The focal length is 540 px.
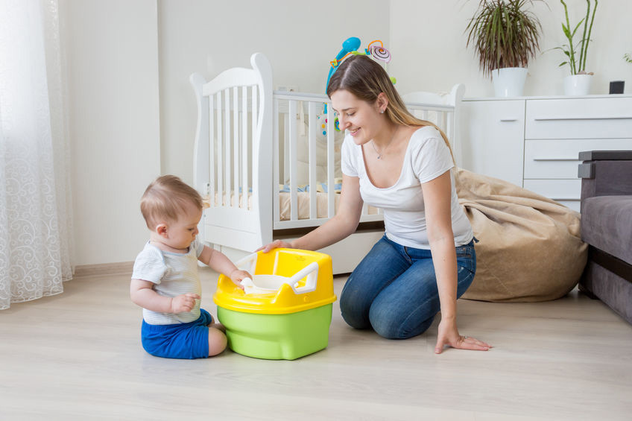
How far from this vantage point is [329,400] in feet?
3.53

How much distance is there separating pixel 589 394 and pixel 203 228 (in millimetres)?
1774

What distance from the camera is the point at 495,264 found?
1854 millimetres

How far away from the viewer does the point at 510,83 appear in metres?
2.98

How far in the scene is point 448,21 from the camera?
332cm

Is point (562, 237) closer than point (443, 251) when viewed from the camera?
No

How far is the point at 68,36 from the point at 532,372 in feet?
7.08

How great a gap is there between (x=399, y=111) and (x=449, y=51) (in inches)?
83.2

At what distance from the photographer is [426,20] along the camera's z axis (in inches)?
132

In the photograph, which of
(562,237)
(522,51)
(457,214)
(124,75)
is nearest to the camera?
(457,214)

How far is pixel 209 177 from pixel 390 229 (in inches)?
46.2

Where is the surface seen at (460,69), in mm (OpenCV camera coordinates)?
(889, -869, 3309)

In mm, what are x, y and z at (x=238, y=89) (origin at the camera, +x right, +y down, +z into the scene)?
(-323, -503, 2223)

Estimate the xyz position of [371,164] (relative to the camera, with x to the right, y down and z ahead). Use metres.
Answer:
(0.16, -0.13, 1.52)

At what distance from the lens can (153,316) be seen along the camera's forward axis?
4.27 ft

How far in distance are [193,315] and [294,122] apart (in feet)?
3.23

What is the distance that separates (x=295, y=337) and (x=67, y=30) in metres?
1.75

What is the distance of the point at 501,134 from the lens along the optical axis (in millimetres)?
2904

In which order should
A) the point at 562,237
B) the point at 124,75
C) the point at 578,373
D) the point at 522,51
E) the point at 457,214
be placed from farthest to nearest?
the point at 522,51, the point at 124,75, the point at 562,237, the point at 457,214, the point at 578,373

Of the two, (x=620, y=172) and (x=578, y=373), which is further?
(x=620, y=172)

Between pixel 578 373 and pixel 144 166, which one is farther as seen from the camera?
pixel 144 166

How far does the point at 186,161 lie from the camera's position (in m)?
2.65

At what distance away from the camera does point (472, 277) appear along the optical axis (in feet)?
5.11
